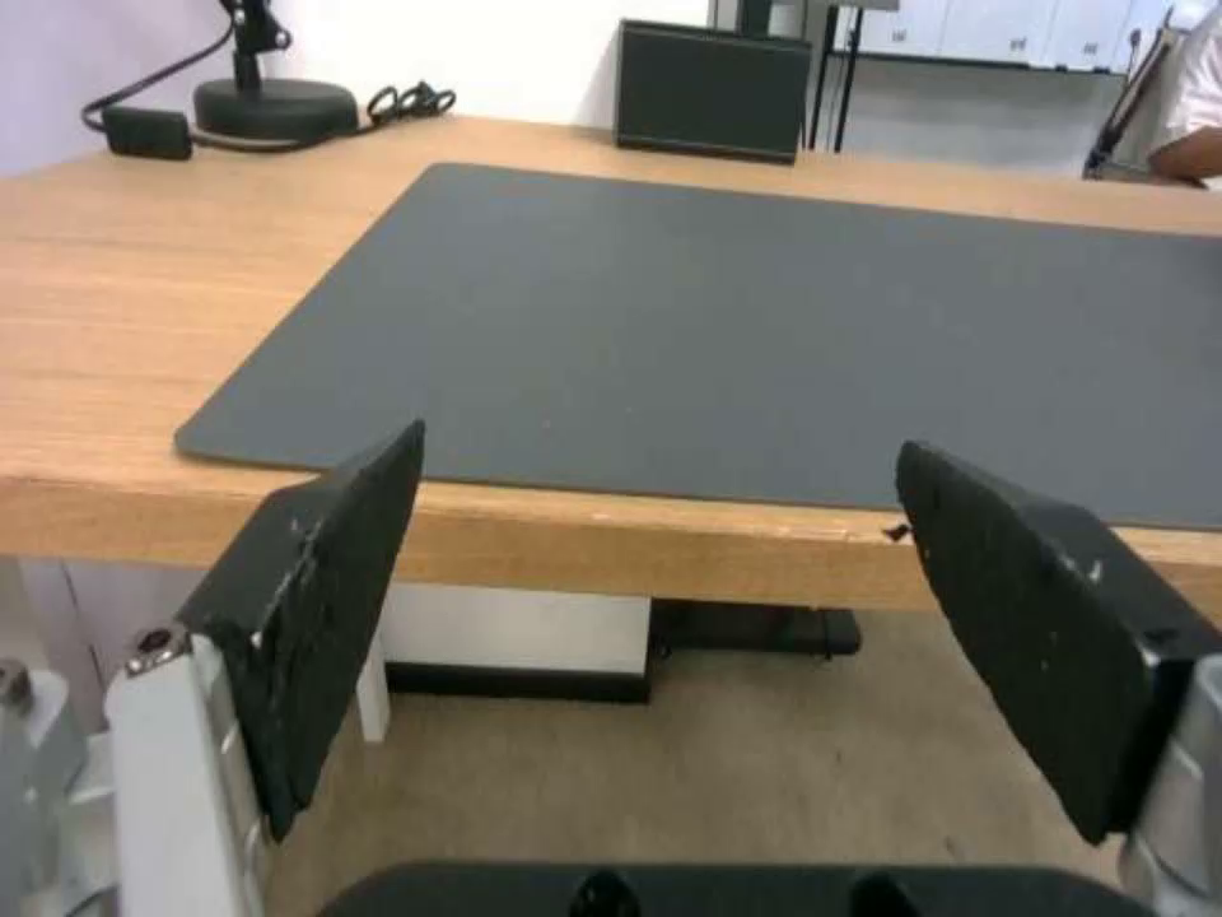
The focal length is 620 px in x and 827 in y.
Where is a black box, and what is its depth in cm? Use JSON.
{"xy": [698, 91], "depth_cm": 66.4}
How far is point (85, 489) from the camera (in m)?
0.22
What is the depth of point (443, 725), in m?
1.14
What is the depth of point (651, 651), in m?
1.28
